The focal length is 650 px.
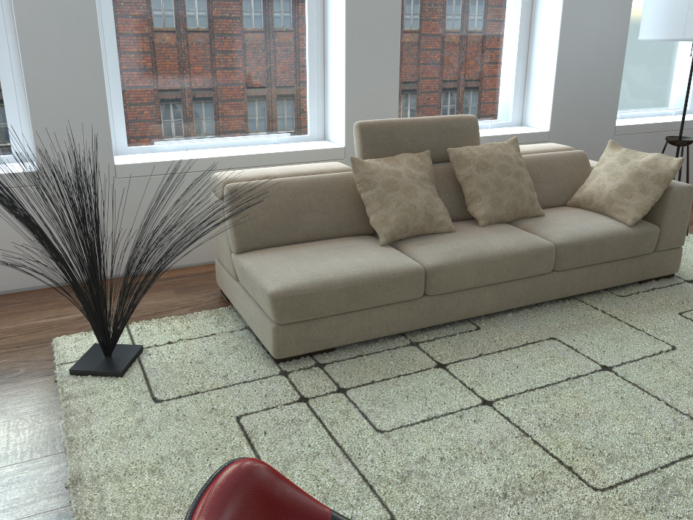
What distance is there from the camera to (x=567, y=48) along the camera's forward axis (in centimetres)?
484

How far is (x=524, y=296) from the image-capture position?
11.1 ft

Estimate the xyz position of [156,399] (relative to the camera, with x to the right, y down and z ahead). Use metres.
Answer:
(-0.75, 0.55, 2.61)

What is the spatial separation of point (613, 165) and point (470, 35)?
162cm

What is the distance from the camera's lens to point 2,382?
278 cm

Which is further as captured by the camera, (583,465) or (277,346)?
(277,346)

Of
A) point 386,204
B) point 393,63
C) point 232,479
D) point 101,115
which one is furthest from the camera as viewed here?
point 393,63

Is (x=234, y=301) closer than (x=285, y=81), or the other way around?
(x=234, y=301)

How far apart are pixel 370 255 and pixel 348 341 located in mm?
430

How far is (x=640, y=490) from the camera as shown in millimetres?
2107

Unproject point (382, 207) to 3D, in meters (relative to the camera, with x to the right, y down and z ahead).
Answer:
(0.19, -0.27, 3.32)

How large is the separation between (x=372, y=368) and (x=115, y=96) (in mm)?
2335

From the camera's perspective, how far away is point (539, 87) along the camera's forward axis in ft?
16.5

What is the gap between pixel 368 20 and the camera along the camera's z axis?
409cm

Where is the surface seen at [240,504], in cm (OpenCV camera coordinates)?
(-19, 45, 121)

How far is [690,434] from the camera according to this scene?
7.86ft

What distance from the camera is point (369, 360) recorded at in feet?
9.58

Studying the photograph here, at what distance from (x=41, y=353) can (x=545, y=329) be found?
7.85 ft

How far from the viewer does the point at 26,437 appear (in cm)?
241

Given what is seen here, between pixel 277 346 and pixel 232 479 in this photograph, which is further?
pixel 277 346

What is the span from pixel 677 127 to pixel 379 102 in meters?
2.95

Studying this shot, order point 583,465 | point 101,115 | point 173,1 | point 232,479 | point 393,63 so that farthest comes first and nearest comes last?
point 393,63, point 173,1, point 101,115, point 583,465, point 232,479

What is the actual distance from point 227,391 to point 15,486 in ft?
2.67
